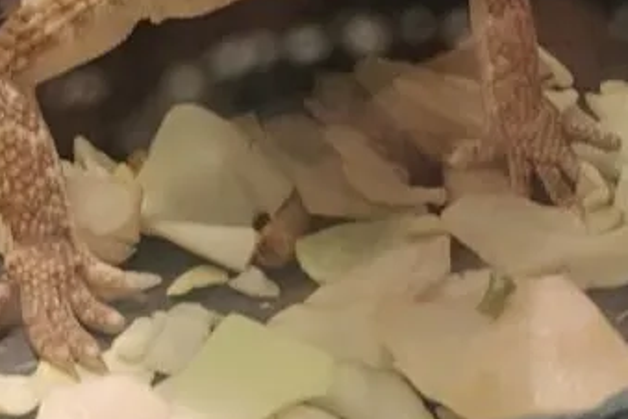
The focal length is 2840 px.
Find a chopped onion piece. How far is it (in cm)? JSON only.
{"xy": [247, 377], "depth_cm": 33.4}
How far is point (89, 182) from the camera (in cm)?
37.0
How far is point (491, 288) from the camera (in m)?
0.343
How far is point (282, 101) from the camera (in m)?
0.379
